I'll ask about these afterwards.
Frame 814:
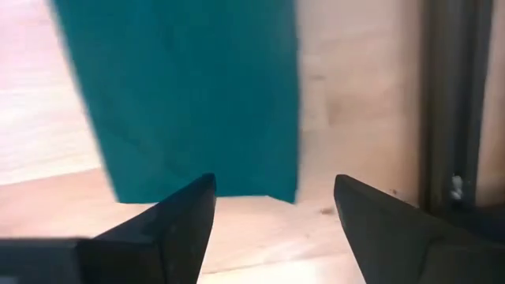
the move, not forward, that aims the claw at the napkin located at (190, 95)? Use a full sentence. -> In the plane normal to the approach direction, the tool must move to align with the napkin located at (190, 95) by 4.5 centimetres left and 3.0 centimetres up.
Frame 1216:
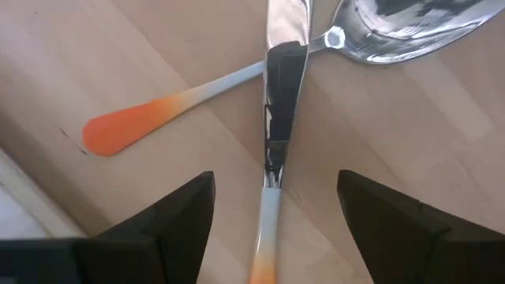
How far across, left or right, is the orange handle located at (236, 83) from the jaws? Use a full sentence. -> Lining my fingers up with the orange handle located at (236, 83) takes a sideways move of 1.8 centimetres left.
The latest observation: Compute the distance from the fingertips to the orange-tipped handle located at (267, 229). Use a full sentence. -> The separation between the fingertips and the orange-tipped handle located at (267, 229) measures 3.6 centimetres.
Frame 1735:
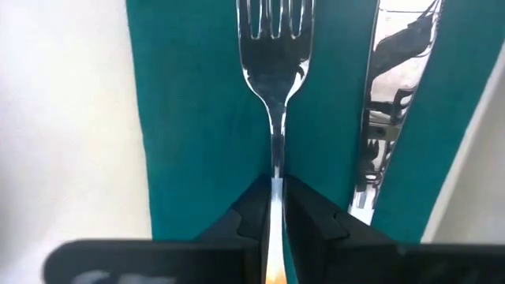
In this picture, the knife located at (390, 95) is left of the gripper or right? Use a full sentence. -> To reach the knife located at (390, 95), the hand has to go right.
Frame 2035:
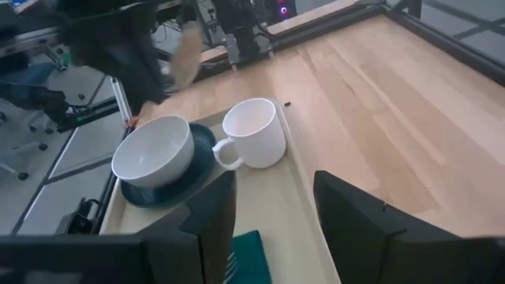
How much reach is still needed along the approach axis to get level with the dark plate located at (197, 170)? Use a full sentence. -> The dark plate located at (197, 170) lies ahead of the gripper tips, along the gripper axis, by 31.0 centimetres.
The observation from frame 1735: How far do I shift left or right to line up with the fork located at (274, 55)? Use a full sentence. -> Centering the tool tip on the fork located at (274, 55) calls for a sideways translation of 0.3 centimetres left.
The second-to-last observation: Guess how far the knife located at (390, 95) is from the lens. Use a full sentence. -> The camera depth at the knife located at (390, 95) is 9.3 centimetres.
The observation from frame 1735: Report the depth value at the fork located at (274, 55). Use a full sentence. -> The fork located at (274, 55) sits 8.7 centimetres from the camera.
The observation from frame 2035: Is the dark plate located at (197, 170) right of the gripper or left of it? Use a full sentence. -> The dark plate located at (197, 170) is positioned to the gripper's left.
